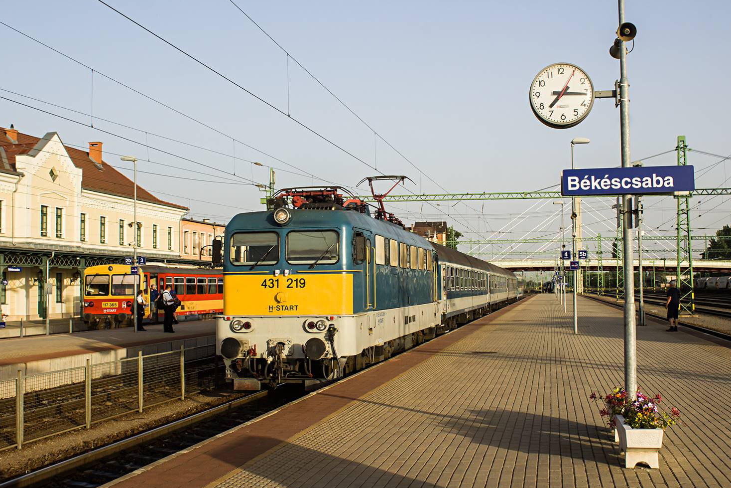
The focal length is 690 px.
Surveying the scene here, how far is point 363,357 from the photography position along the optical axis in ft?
47.1

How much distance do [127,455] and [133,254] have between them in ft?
137

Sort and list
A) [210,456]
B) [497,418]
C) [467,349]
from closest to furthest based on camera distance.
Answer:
1. [210,456]
2. [497,418]
3. [467,349]

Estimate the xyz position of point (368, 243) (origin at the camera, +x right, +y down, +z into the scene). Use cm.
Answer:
(7, -1, 1370)

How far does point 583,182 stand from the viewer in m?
8.05

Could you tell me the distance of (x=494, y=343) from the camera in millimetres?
21576

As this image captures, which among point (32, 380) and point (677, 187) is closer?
point (677, 187)

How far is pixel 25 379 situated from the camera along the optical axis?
31.9 feet

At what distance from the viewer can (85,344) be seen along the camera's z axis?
70.1 feet

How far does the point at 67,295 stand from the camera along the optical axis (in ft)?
147

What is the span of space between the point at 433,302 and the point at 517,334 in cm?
427

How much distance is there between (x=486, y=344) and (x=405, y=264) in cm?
504

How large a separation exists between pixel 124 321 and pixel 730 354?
26.8m

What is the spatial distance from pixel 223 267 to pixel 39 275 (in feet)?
109

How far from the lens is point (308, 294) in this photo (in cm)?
1228

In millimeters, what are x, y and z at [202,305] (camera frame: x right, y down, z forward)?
(-9146, 3478, 38867)

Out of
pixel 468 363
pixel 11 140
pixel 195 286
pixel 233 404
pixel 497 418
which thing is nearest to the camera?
pixel 497 418

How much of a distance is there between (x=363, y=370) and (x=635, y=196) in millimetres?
8778

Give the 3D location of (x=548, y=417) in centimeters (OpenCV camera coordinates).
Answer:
(258, 244, 969)

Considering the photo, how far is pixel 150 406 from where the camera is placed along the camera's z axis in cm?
1242

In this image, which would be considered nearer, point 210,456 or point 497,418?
point 210,456

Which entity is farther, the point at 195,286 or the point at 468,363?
the point at 195,286

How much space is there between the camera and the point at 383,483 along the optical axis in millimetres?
6692
